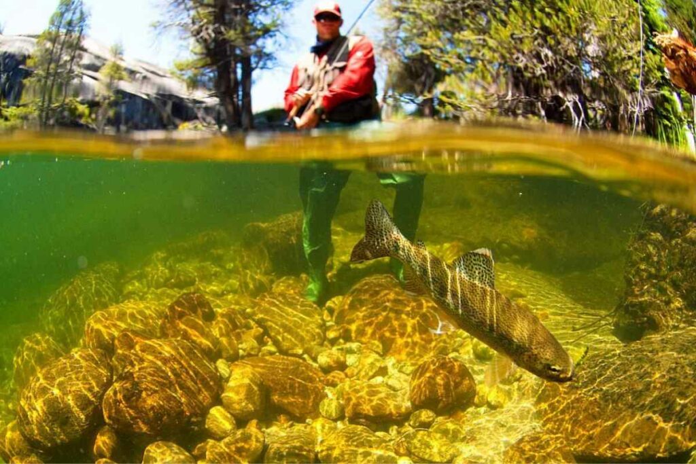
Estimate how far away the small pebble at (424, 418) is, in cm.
583.6
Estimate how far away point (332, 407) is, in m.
6.10
